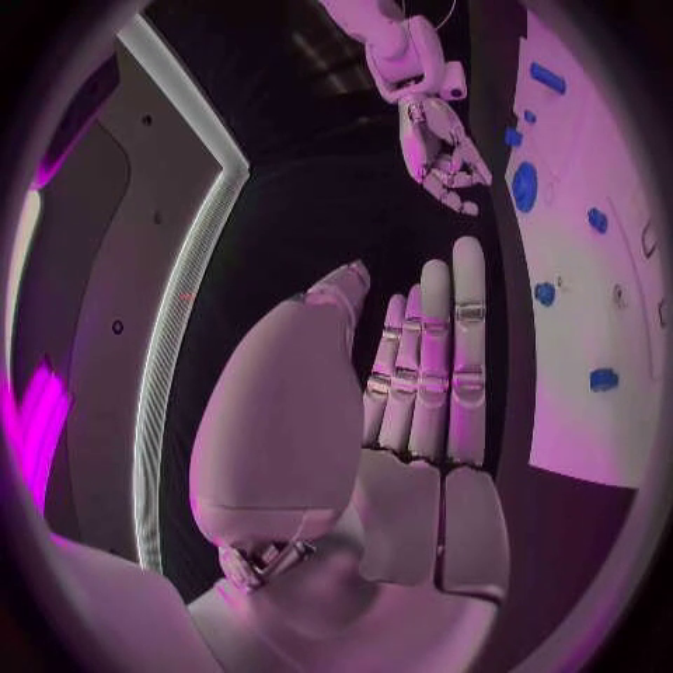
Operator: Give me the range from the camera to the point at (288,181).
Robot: Approx. 103.8 centimetres
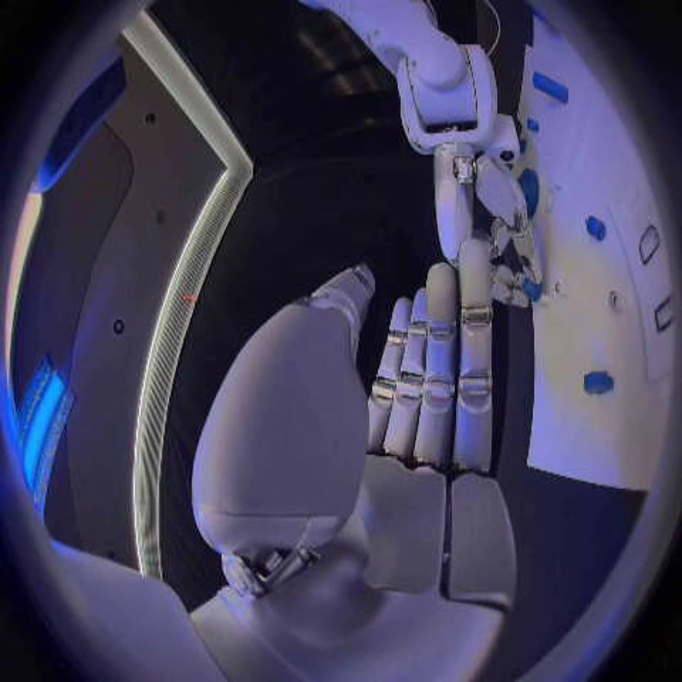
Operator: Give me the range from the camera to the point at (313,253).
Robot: Approx. 82.0 centimetres
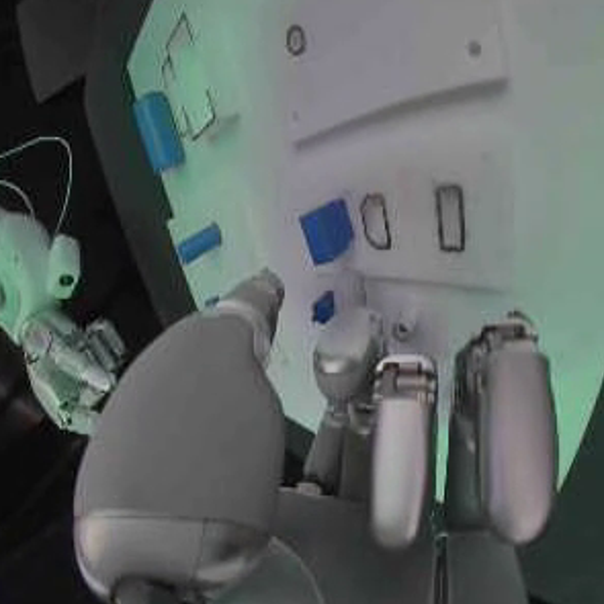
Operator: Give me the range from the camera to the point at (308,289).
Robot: Approx. 19.9 centimetres
